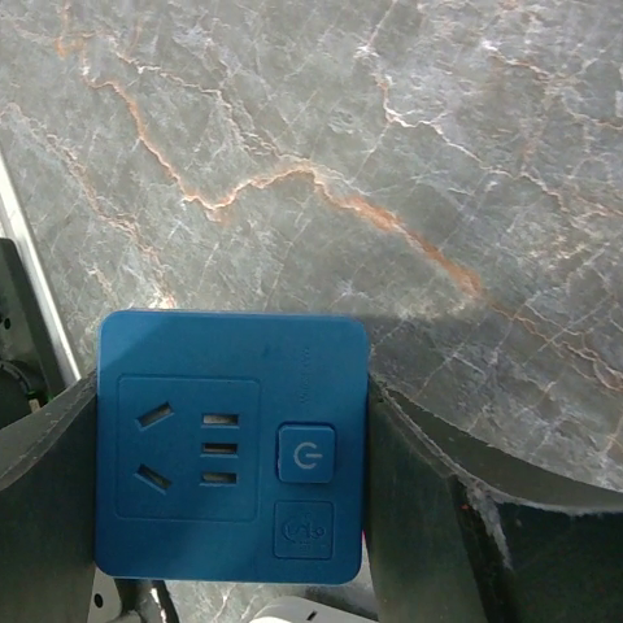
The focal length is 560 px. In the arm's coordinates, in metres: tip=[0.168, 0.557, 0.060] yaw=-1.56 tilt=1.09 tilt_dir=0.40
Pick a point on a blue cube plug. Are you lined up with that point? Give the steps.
Blue cube plug: at (231, 390)
Where the gripper would land if lowered straight down: (232, 376)
Offset right in the image: about 0.017 m
Offset up in the image: about -0.001 m
Image right, in the arm's axes = (cos(yaw), sin(yaw)) = (cos(-1.56), sin(-1.56)) = (0.011, -1.000)
Image up, in the arm's axes = (-sin(yaw), cos(yaw)) = (1.000, 0.011)
Move = offset right * image right + offset up * image up = 0.017 * (0.011, -1.000) + (-0.001) * (1.000, 0.011) = (-0.001, -0.017) m
Goal = tip + move = (0.168, 0.557) + (-0.001, -0.017) = (0.167, 0.540) m
Distance to move = sqrt((-0.001)^2 + (-0.017)^2) = 0.017 m
Lined up (within 0.02 m)? 0.017 < 0.02, so yes
